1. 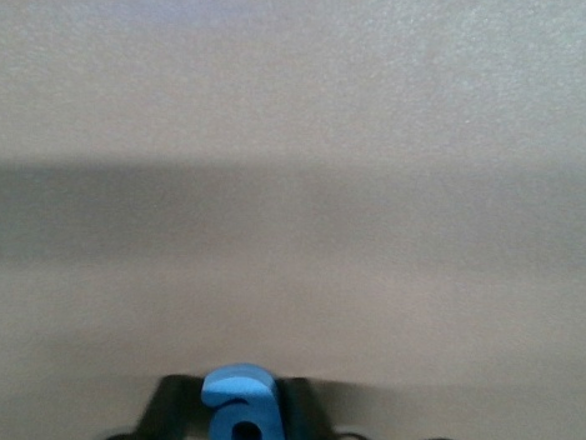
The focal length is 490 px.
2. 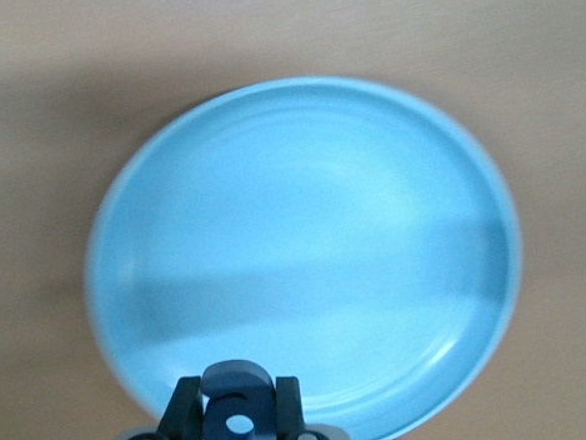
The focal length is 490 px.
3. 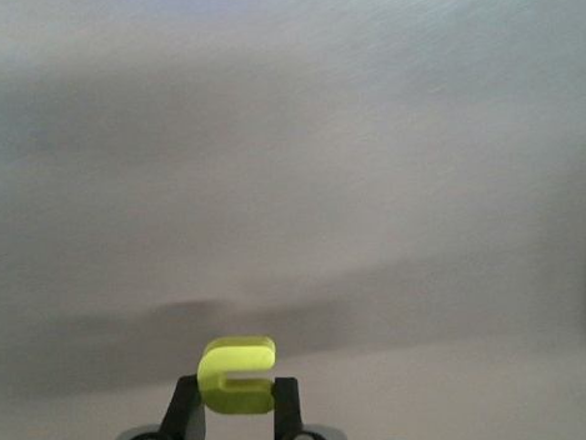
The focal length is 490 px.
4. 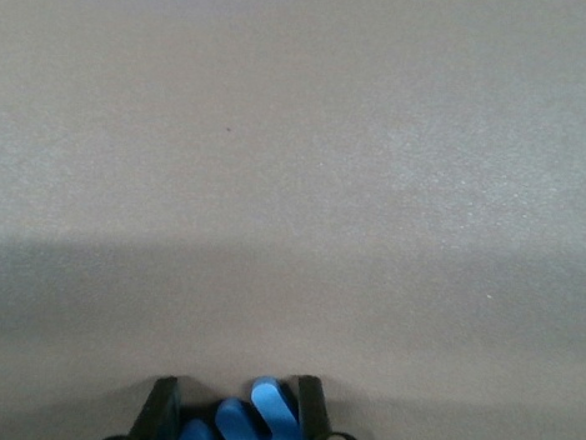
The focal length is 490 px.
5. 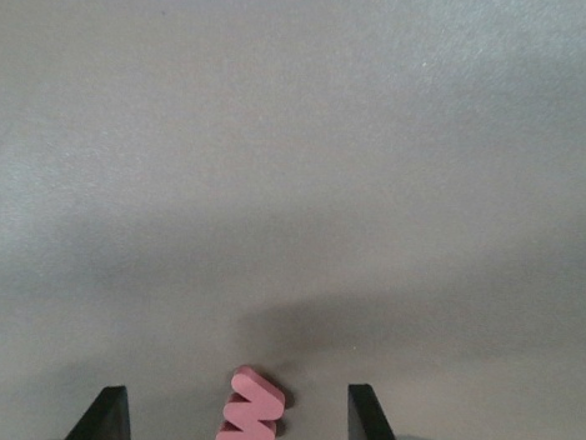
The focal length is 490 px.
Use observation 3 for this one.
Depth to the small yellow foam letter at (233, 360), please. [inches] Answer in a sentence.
Relative to the camera, the small yellow foam letter at (233, 360) sits at a depth of 5.5 inches.

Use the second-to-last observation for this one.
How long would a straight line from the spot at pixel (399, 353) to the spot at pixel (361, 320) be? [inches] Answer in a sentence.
The direct distance between the spot at pixel (399, 353) and the spot at pixel (361, 320) works out to 0.6 inches.

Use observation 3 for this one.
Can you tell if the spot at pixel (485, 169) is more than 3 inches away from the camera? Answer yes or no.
yes

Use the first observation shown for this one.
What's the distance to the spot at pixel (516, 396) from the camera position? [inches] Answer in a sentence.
The spot at pixel (516, 396) is at a depth of 6.0 inches.

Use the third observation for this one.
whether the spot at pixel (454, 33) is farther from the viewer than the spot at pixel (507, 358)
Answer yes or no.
no

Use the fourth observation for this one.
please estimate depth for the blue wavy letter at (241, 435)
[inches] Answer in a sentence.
The blue wavy letter at (241, 435) has a depth from the camera of 5.7 inches.

